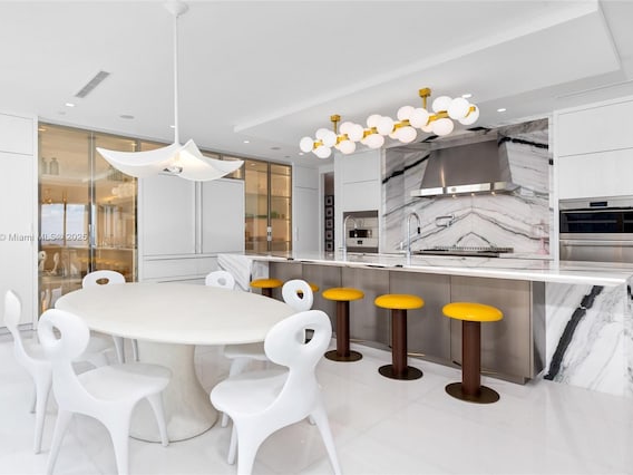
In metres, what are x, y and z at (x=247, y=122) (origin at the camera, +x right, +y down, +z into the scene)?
(-0.83, -1.39, 4.79)

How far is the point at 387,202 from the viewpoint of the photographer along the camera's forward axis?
5850mm

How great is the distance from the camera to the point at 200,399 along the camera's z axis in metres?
2.29

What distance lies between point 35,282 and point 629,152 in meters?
6.32

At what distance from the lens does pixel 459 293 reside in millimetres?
3144

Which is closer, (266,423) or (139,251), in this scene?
(266,423)

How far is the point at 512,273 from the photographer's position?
2557mm

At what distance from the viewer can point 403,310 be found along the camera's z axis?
3.10 metres

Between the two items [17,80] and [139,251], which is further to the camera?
[139,251]

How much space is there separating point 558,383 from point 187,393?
2.56 metres

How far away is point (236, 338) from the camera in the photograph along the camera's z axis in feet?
5.40

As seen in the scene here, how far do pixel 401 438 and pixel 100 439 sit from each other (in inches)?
62.5

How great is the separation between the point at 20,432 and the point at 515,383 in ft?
10.3

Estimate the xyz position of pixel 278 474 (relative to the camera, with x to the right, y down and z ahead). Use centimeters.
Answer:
(-18, 107, 180)

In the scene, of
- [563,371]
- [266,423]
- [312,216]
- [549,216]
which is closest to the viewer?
[266,423]

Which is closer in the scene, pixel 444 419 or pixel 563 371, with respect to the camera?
pixel 444 419

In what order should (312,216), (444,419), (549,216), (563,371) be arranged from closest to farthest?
(444,419), (563,371), (549,216), (312,216)

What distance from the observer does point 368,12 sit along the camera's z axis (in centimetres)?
248

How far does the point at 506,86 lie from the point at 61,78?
3825 millimetres

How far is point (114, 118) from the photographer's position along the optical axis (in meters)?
4.54

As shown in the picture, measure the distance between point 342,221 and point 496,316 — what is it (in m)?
3.88

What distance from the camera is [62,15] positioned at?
7.88ft

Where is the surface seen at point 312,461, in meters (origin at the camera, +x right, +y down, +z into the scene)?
(-0.02, 1.07, 1.91)
